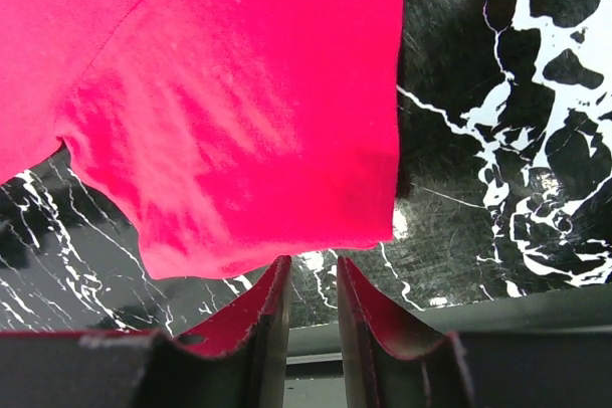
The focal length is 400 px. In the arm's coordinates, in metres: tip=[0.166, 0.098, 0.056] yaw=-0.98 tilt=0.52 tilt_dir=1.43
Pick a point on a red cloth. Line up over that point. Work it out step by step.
Red cloth: pixel (223, 99)
Spot straight below the gripper: (339, 227)
Offset right in the picture ≈ -0.061 m
Offset up in the picture ≈ 0.047 m
Picture right, in the arm's axes = (cos(yaw), sin(yaw)) = (cos(-0.98), sin(-0.98)) = (0.557, -0.830)
Picture up, in the arm's axes = (-sin(yaw), cos(yaw)) = (0.830, 0.557)
Move = offset right × picture right + offset up × picture up = -0.061 × (0.557, -0.830) + 0.047 × (0.830, 0.557) = (0.005, 0.077) m
Goal = tip + move = (0.166, 0.098) + (0.005, 0.077) = (0.171, 0.175) m
Distance to move = √(0.005² + 0.077²) = 0.077 m
Already lined up (within 0.02 m)? 0.077 ≥ 0.02, so no
